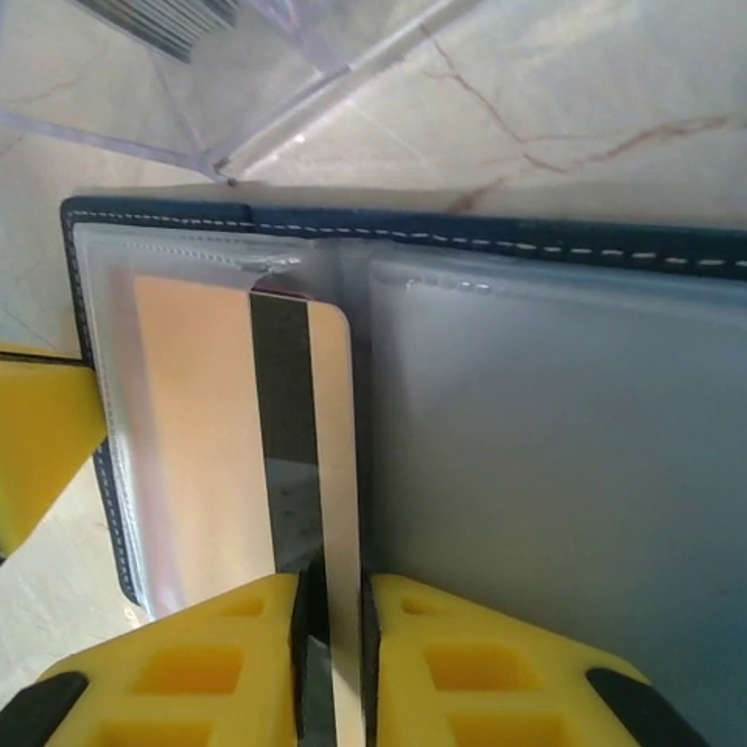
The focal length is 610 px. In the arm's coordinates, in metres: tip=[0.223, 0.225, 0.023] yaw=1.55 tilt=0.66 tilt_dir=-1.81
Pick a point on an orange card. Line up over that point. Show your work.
Orange card: at (207, 438)
Where the gripper would land: (332, 606)
Gap right in the image ≈ -0.036 m
Gap up in the image ≈ 0.015 m
Image right, in the arm's axes = (cos(yaw), sin(yaw)) = (cos(1.55), sin(1.55)) = (0.021, 1.000)
Image up, in the arm's axes = (-sin(yaw), cos(yaw)) = (-1.000, 0.021)
Move = gap right × image right + gap up × image up = -0.036 × (0.021, 1.000) + 0.015 × (-1.000, 0.021) = (-0.016, -0.036) m
Goal = tip + move = (0.223, 0.225) + (-0.016, -0.036) = (0.207, 0.189) m
Length of the move = √((-0.016)² + (-0.036)²) = 0.039 m
Already lined up (within 0.02 m)? 0.039 ≥ 0.02, so no
